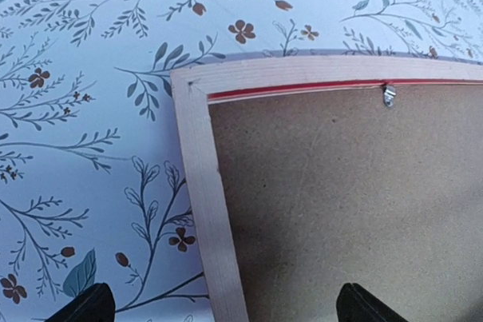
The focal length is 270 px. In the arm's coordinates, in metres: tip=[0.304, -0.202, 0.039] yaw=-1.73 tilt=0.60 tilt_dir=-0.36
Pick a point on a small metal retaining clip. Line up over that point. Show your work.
Small metal retaining clip: pixel (389, 92)
Where the gripper would land: (220, 289)
Error right in the picture: about 0.107 m
Error up in the picture: about 0.103 m
Picture right, in the arm's axes = (cos(yaw), sin(yaw)) = (cos(-1.73), sin(-1.73)) = (-0.159, -0.987)
Picture up, in the arm's axes = (-sin(yaw), cos(yaw)) = (0.987, -0.159)
Move = error right * picture right + error up * picture up = 0.107 * (-0.159, -0.987) + 0.103 * (0.987, -0.159) = (0.085, -0.122) m
Target = tip + move = (0.304, -0.202) + (0.085, -0.122) = (0.389, -0.324) m
Length of the move = sqrt(0.085^2 + (-0.122)^2) = 0.149 m
Lined up already (within 0.02 m)? 0.149 >= 0.02, so no
